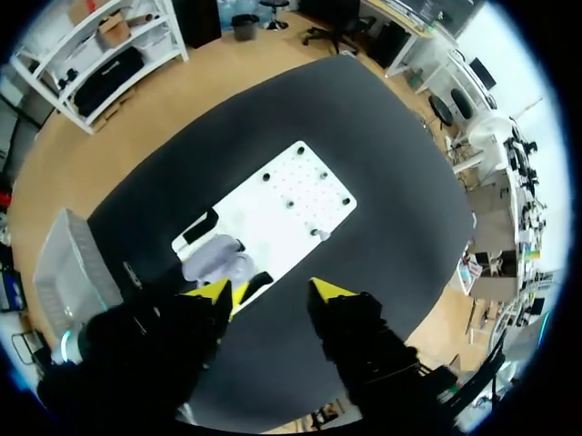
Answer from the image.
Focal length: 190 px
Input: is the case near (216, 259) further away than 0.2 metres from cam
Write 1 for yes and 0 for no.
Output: 0
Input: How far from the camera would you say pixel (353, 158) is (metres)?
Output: roughly 0.349 metres
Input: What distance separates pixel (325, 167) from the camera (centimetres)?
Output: roughly 33.3 centimetres
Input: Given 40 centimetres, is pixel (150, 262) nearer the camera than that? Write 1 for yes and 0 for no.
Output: 1
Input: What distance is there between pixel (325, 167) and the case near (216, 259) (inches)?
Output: roughly 10.5 inches
